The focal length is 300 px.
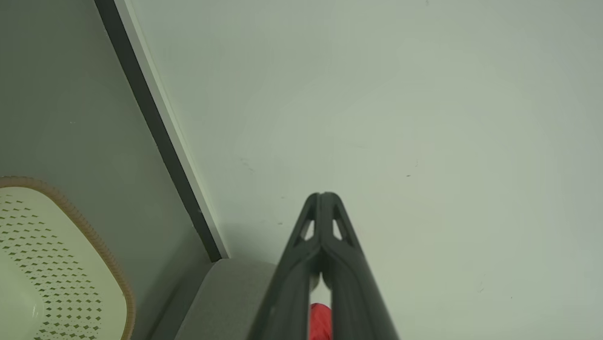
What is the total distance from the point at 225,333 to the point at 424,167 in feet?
1.725

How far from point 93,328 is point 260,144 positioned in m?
0.428

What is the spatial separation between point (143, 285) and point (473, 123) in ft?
2.483

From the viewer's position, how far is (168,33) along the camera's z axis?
0.553 metres

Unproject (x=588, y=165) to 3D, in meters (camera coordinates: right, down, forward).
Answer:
(0.568, -0.011, 0.524)

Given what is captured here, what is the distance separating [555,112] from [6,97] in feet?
2.886

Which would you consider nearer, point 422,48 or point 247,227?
point 422,48

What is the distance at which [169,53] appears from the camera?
0.571 meters

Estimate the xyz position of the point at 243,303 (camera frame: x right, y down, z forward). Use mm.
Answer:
(-124, 290, 621)

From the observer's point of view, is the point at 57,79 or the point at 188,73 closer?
the point at 57,79

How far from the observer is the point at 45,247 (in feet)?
1.182

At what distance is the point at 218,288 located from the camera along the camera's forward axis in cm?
67.2

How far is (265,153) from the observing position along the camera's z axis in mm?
659

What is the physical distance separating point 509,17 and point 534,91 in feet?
0.441

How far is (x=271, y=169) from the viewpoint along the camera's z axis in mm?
679

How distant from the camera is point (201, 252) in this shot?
808 millimetres

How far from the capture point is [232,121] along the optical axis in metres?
0.627

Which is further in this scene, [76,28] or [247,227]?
[247,227]

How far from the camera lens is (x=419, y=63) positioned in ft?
1.694

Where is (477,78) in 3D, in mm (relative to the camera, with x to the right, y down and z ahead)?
(309, -160, 497)

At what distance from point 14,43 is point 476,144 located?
0.777 metres
